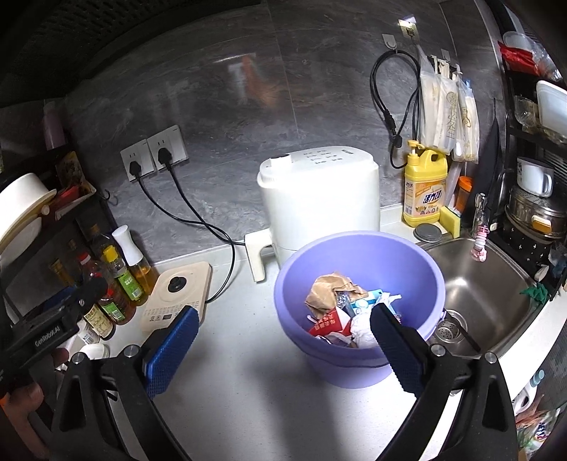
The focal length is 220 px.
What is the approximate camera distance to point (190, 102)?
37.9 centimetres

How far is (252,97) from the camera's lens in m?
0.398

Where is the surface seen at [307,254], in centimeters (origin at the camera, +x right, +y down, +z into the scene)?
(3.3, 1.5, 29.5)

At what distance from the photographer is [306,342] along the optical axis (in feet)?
0.586

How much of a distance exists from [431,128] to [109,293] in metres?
0.917

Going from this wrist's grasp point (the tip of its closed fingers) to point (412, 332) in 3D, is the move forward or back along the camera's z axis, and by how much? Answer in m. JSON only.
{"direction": "back", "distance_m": 0.053}

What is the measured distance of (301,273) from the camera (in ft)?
0.949

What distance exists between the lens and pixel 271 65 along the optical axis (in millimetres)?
361

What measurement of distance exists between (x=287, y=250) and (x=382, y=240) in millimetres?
151

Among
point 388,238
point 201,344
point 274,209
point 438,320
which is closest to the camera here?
point 438,320

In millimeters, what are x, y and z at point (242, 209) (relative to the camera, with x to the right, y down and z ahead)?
(-103, -86, 537)

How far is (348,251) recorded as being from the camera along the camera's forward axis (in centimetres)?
30.9

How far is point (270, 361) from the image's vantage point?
33.0 cm

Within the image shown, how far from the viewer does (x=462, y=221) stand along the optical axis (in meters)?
0.496

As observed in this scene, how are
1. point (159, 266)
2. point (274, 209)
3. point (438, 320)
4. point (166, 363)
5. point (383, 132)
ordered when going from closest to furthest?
point (166, 363) < point (438, 320) < point (274, 209) < point (383, 132) < point (159, 266)

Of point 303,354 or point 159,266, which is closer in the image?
point 303,354

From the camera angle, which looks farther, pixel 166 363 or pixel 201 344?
pixel 201 344

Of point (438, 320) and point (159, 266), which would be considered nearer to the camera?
point (438, 320)

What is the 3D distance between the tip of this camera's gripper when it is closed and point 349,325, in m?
0.184

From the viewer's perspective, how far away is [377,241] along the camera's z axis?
0.289m

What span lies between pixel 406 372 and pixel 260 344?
338 millimetres

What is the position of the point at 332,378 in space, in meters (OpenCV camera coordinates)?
(0.065, 0.180, 0.245)

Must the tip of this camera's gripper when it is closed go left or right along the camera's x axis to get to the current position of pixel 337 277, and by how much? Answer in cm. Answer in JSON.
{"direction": "right", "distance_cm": 7.2}

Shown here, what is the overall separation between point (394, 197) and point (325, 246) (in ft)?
1.320

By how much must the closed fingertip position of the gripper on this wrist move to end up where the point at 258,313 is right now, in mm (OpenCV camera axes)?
(-53, 106, 298)

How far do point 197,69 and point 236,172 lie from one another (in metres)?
0.274

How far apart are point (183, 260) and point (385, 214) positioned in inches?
23.59
